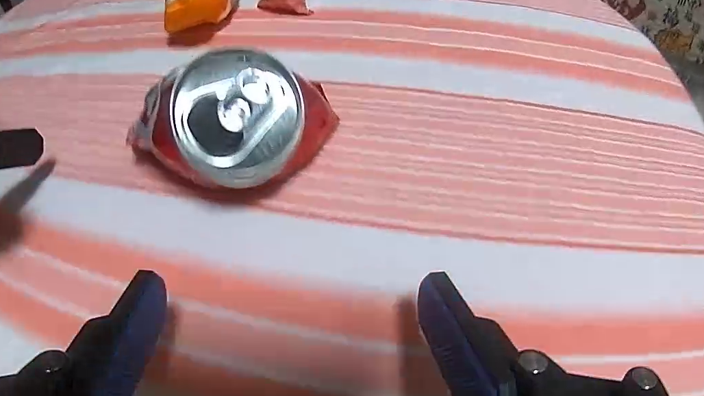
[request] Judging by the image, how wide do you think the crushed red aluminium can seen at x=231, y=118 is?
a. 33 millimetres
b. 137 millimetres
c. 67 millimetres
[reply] c
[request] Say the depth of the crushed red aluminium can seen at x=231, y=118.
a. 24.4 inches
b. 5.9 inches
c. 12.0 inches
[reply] b
